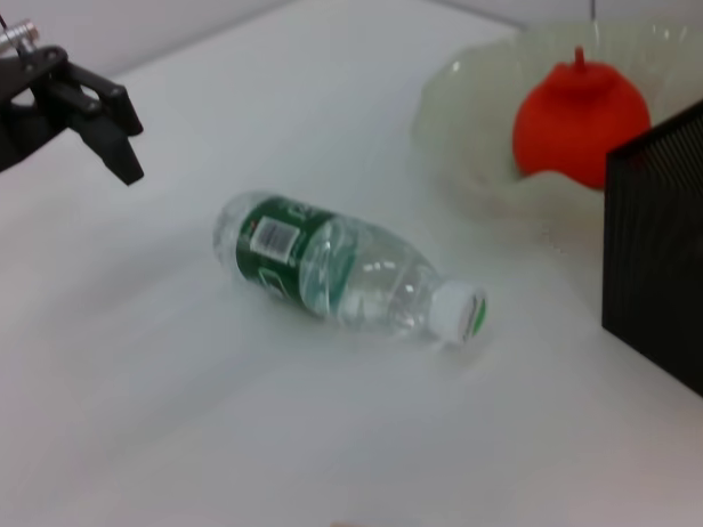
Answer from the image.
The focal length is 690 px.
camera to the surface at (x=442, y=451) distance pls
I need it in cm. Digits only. 32.9
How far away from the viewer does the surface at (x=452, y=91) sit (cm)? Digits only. 50.5
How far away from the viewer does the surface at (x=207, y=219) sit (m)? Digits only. 0.532
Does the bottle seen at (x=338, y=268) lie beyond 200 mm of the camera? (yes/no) Yes.
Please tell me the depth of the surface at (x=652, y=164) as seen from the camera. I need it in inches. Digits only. 12.3
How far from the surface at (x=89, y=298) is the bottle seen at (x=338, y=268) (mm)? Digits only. 209
